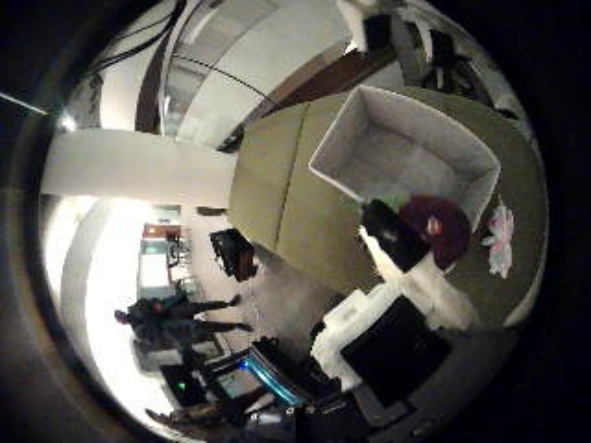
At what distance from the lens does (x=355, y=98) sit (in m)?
0.236

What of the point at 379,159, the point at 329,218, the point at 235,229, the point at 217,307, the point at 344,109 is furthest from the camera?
the point at 217,307

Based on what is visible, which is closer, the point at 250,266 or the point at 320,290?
the point at 320,290

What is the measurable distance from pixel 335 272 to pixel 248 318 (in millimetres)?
1759

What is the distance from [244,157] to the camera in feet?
2.797

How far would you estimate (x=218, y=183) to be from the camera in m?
1.094

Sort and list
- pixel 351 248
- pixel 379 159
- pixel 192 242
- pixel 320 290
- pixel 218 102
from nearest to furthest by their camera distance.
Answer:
pixel 379 159
pixel 351 248
pixel 320 290
pixel 218 102
pixel 192 242

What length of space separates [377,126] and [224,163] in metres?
1.168

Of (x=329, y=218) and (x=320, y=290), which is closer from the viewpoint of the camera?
(x=329, y=218)

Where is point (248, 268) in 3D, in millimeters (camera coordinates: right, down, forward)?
(-398, 441, 1163)

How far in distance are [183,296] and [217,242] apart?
3.338 feet

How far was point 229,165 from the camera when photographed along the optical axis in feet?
3.741

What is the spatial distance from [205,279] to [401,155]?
385.4cm

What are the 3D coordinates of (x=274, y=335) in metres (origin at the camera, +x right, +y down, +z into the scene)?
(-0.206, 1.243, 1.211)

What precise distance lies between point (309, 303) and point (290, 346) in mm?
605

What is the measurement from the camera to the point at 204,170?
96.2cm

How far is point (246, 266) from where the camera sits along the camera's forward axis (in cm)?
114.1

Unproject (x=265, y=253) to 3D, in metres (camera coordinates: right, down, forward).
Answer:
(-0.286, 0.353, 1.365)

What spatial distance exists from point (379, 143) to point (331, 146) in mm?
168

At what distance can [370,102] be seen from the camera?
0.812ft

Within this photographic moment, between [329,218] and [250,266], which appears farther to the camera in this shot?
[250,266]

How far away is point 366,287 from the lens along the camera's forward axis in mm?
359

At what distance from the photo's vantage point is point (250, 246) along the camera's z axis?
115.5 cm
